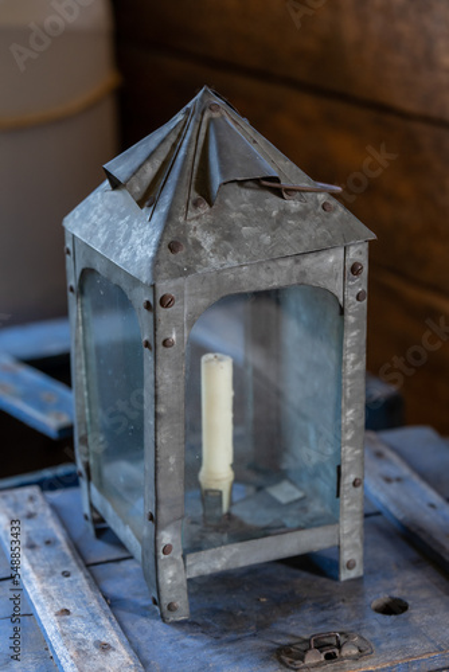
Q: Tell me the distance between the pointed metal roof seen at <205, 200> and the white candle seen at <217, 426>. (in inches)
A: 7.2
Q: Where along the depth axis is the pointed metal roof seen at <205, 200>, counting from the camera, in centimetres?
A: 101.0
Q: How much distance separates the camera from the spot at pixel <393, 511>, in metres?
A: 1.214
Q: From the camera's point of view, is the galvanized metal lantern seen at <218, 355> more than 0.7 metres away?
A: Yes
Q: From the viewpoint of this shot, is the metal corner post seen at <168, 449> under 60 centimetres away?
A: No
